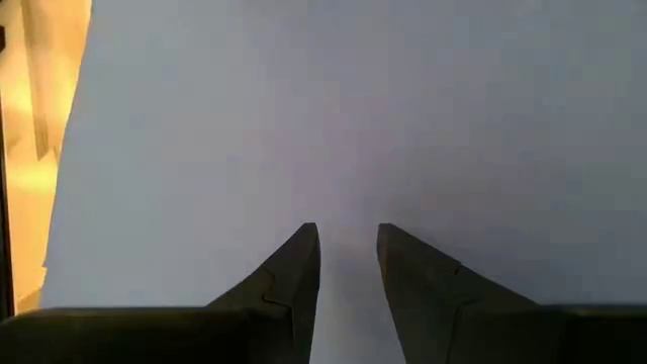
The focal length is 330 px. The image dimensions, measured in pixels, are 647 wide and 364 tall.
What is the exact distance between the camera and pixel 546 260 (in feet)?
0.29

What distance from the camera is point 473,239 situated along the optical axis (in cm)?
9.7

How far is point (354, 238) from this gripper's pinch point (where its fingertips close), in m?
0.005

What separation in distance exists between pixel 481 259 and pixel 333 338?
56 mm

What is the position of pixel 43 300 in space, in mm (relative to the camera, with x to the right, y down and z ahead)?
(-179, 75, 209)

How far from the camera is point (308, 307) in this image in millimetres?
74

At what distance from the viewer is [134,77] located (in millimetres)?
190

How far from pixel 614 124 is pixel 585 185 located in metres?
0.02

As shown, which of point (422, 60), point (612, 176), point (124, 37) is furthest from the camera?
point (124, 37)

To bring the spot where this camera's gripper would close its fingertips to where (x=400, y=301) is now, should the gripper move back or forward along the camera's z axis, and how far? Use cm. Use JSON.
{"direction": "back", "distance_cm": 2.4}

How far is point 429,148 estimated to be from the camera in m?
0.11

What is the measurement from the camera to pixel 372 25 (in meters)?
0.12

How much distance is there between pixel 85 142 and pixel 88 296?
0.312 feet

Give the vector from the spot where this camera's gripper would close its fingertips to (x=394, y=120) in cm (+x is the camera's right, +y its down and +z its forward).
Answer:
(1.4, -4.0, 0.4)

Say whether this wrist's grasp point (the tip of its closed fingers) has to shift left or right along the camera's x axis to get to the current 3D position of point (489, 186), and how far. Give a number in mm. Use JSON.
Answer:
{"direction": "right", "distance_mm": 39}

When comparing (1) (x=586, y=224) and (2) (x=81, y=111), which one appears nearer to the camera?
(1) (x=586, y=224)

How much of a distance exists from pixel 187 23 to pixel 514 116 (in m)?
0.16

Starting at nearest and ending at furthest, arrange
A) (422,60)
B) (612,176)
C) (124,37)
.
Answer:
(612,176)
(422,60)
(124,37)

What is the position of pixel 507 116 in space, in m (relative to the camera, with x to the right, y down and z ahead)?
(0.055, -0.020, 0.097)

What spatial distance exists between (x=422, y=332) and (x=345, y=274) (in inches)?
1.73

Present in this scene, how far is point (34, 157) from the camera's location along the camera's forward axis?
0.796 feet

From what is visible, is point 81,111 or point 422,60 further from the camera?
point 81,111

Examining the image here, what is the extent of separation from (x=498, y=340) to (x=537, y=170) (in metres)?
0.06

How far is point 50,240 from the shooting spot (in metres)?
0.21

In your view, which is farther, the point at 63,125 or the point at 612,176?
the point at 63,125

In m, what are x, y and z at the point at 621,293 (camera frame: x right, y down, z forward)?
(0.074, 0.027, 0.080)

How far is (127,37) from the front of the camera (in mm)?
198
